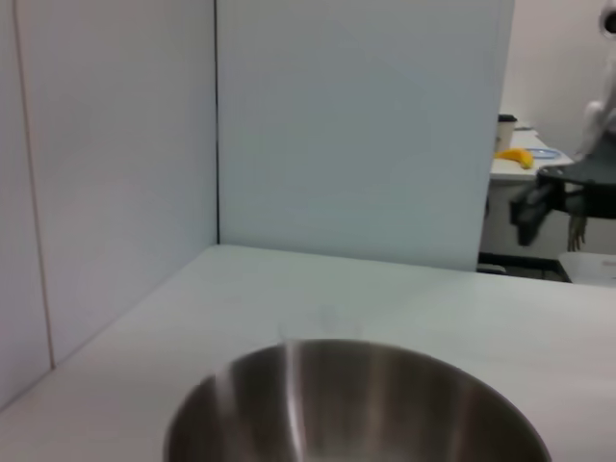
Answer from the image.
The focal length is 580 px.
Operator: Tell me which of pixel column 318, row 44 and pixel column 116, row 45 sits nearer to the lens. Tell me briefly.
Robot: Pixel column 116, row 45.
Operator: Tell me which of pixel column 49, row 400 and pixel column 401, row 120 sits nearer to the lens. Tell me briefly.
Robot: Pixel column 49, row 400.
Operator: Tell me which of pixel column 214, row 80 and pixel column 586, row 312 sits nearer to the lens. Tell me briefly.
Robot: Pixel column 586, row 312.
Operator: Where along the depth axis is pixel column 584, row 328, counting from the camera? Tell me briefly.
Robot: Estimated at 671 millimeters.
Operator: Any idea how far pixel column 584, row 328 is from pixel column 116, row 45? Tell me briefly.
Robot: Close to 588 millimeters.
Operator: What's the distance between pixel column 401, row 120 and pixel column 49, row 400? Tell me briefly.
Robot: Close to 536 millimeters.
